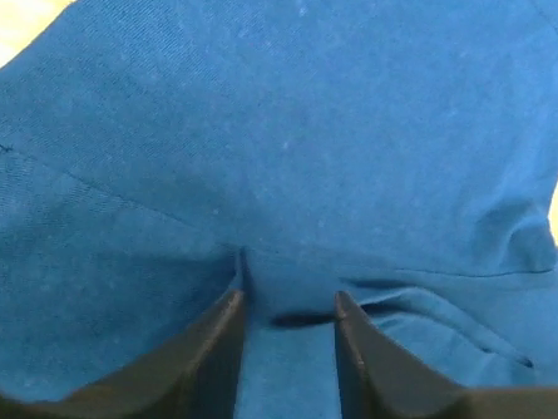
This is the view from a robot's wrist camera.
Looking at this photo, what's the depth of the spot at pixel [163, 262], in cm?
15.4 cm
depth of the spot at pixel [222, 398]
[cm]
10.6 cm
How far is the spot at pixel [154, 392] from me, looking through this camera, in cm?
7.4 cm
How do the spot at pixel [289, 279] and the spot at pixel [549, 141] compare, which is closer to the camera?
the spot at pixel [289, 279]
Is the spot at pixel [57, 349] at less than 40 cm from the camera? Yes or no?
yes
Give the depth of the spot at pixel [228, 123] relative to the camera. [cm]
16.0 cm
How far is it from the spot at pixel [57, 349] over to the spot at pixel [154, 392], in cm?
8.7 cm
